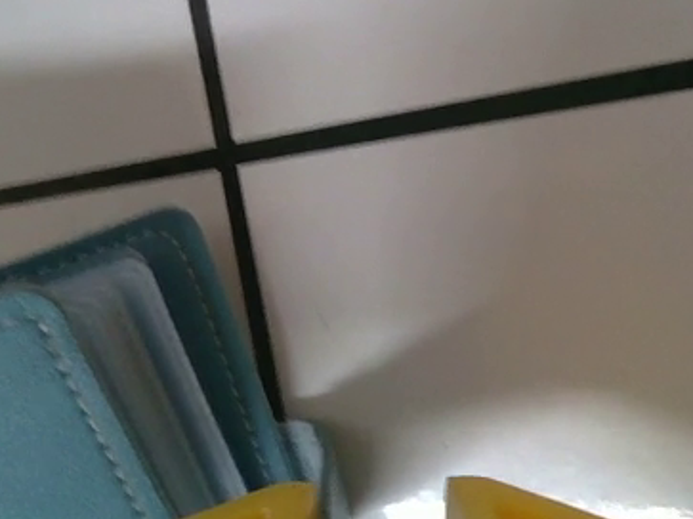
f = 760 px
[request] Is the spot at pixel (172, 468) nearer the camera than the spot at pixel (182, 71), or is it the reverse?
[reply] The spot at pixel (172, 468)
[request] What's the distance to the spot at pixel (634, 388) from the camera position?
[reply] About 105 millimetres
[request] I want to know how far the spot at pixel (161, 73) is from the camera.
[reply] About 130 millimetres
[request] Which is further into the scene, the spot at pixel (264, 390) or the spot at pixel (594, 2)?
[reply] The spot at pixel (264, 390)
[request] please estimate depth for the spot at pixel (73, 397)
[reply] About 99 millimetres
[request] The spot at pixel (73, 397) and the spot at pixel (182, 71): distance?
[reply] About 58 millimetres
